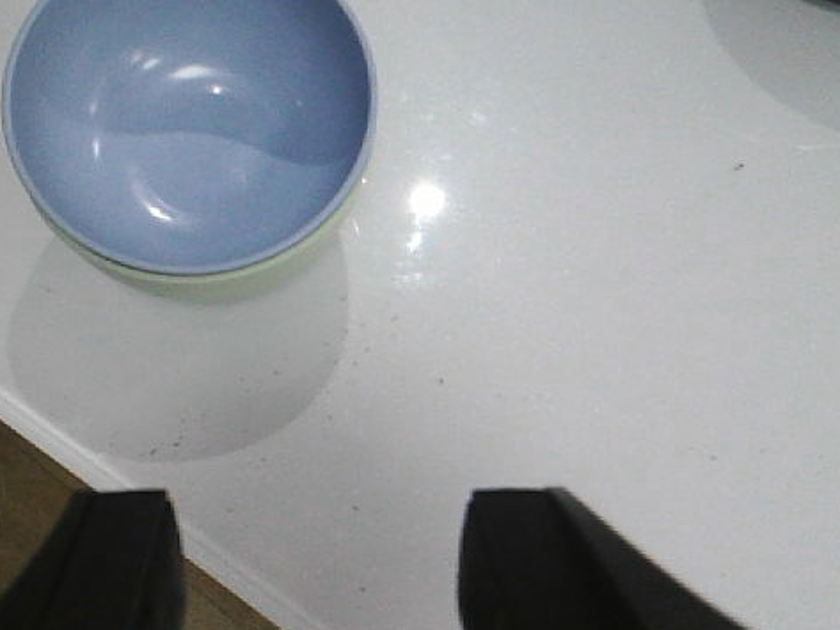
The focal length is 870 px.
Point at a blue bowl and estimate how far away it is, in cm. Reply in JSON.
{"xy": [189, 93], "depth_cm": 37.2}
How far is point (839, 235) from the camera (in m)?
0.373
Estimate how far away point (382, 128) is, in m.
0.402
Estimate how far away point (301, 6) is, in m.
0.343
